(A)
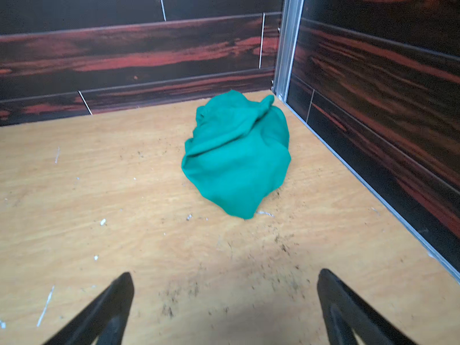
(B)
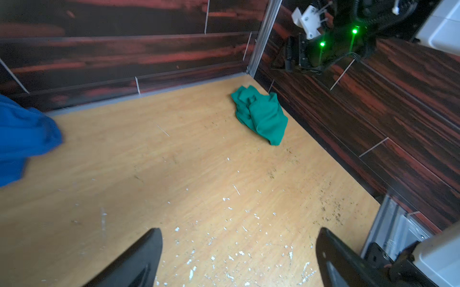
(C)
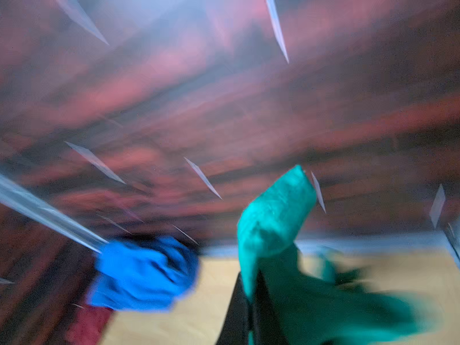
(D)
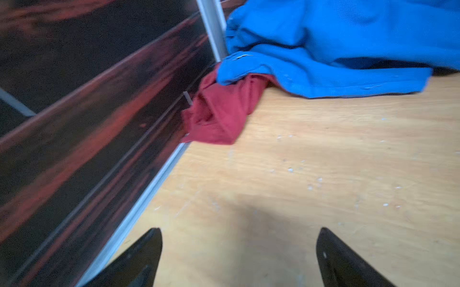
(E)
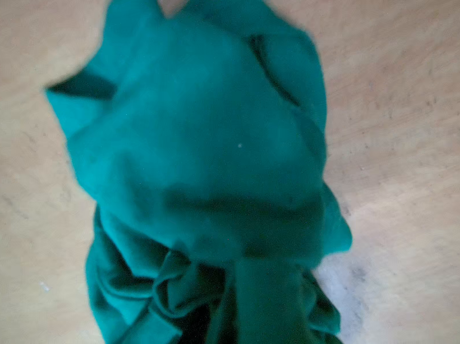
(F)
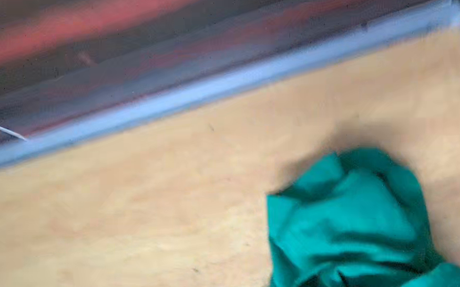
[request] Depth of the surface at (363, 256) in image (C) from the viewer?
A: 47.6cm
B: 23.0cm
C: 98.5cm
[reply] A: 47.6cm
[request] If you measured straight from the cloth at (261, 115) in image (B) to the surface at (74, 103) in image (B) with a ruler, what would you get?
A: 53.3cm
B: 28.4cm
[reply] A: 53.3cm
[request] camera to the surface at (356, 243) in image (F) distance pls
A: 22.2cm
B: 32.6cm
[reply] A: 22.2cm
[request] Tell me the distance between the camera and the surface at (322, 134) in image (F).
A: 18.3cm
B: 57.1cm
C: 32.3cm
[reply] C: 32.3cm
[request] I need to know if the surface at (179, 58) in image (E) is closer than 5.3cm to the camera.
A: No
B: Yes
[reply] A: No
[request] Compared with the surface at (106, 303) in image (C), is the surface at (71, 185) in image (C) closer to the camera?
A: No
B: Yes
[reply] B: Yes
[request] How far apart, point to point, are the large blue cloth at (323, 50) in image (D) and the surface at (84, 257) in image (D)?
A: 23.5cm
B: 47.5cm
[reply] B: 47.5cm
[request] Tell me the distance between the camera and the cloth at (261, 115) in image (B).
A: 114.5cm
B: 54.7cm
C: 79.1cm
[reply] B: 54.7cm
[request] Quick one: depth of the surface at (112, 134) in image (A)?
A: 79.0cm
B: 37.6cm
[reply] B: 37.6cm
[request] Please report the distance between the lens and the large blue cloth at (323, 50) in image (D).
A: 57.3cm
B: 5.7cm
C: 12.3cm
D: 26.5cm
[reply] D: 26.5cm
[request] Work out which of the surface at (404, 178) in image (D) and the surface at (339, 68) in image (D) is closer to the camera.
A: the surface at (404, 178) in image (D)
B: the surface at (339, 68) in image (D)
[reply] A: the surface at (404, 178) in image (D)
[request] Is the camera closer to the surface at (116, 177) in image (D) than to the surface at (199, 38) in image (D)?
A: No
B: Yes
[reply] B: Yes
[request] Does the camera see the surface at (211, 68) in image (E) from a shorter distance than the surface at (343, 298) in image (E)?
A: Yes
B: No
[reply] A: Yes
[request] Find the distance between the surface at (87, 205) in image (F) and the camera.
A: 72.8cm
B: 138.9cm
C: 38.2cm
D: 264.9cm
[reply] C: 38.2cm
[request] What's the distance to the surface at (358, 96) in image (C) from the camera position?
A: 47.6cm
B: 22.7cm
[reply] B: 22.7cm
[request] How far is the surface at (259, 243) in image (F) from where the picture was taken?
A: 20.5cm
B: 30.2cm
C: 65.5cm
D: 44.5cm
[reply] B: 30.2cm
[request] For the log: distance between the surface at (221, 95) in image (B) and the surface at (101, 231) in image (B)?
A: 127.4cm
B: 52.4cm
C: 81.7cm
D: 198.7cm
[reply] B: 52.4cm
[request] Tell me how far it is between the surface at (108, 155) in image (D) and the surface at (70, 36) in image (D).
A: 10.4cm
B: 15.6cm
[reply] B: 15.6cm
